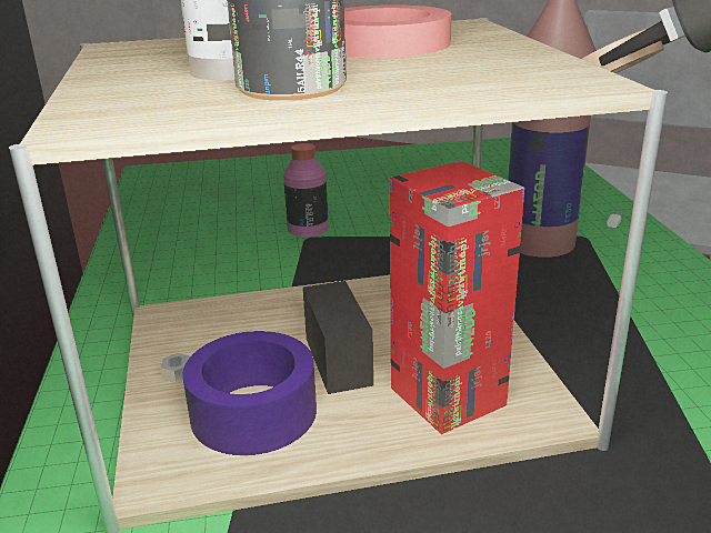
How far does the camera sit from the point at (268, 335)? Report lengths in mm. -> 642
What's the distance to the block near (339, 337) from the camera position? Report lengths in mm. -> 621
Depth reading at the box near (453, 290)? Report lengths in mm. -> 535
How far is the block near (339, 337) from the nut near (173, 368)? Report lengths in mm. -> 159
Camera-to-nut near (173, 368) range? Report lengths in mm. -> 663
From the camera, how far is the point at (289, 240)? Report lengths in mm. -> 956
